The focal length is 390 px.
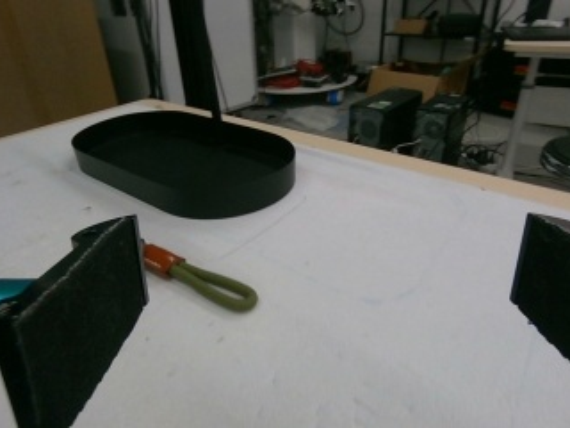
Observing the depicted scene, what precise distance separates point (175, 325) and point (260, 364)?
6.3 centimetres

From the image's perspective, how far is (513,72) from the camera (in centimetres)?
240.0

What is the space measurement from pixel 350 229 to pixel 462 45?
119.37 inches

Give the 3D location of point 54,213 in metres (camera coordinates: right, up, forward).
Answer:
(-0.219, 0.001, 0.367)

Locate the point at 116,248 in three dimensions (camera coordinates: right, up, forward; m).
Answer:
(-0.034, -0.007, 0.079)

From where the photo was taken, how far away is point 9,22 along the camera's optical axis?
161.5cm

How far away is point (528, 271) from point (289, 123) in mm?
2597

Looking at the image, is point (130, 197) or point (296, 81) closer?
point (130, 197)

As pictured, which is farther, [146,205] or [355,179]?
[355,179]

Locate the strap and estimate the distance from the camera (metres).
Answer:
(212,286), 0.268 metres

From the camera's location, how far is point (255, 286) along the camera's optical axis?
26.6cm

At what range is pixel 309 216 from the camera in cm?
34.2

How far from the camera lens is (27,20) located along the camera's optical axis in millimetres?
1657

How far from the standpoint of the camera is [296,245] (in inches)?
12.02

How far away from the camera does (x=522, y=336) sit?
216 millimetres

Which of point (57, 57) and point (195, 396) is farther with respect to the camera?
point (57, 57)

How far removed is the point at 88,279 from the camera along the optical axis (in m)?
0.07

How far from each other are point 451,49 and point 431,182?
9.716 ft
